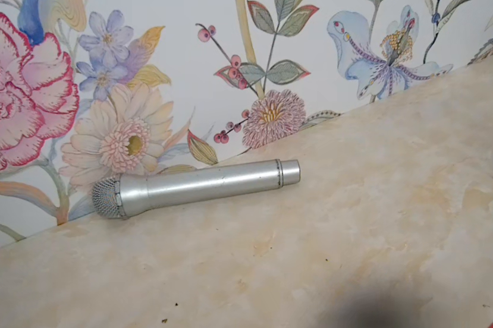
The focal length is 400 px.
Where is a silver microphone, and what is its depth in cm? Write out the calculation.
Location: (125, 196)
Edges: (92, 202), (297, 161)
Apparent size = √((297 − 92)² + (202 − 161)²) = 209 px
Physical size ≈ 22.7 cm
Depth = focal length × physical size / apparent size = 400 × 22.7 / 209 = 43.4 cm
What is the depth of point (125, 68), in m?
0.41
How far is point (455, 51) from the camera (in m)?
0.57
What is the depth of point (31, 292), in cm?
40.1
